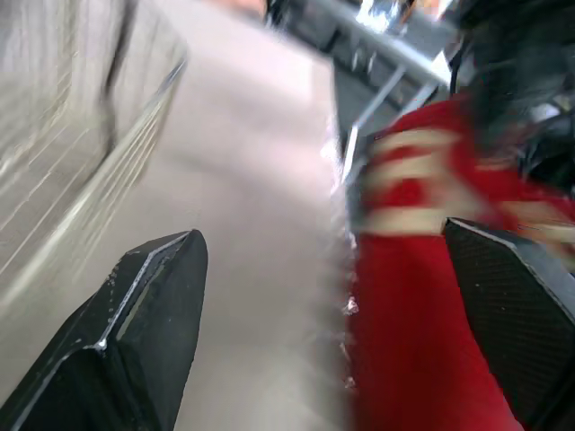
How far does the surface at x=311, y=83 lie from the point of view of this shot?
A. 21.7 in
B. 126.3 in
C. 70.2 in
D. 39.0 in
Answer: A
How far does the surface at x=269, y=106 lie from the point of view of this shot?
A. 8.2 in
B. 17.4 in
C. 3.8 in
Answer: B
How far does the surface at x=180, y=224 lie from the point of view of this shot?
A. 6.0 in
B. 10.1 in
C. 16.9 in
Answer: B
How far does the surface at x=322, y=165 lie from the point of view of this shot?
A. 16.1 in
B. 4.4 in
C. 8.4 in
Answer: A
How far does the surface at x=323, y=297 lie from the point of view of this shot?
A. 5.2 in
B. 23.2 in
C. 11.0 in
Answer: C
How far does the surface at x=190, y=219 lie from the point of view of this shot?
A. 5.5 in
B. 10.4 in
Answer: B
